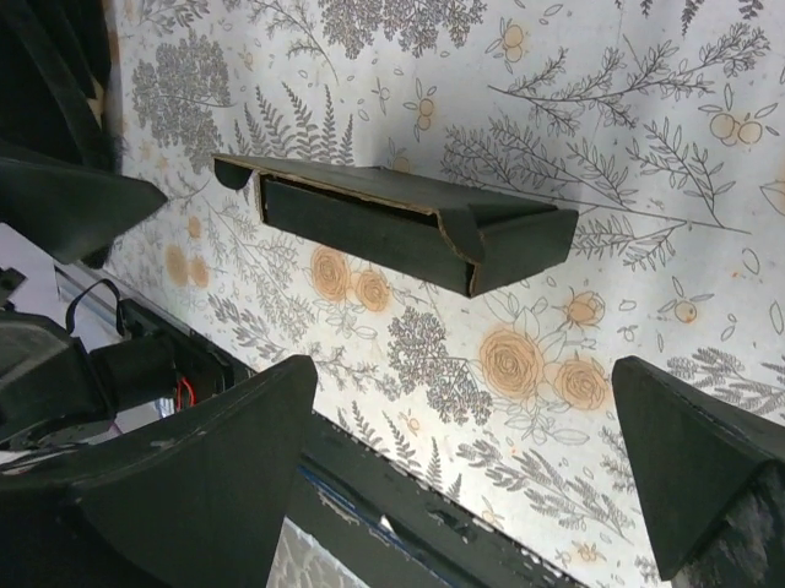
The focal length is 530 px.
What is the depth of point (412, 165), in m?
0.301
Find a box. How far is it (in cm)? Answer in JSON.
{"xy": [466, 238], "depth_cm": 17.7}
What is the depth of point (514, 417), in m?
0.295
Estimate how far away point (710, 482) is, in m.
0.091
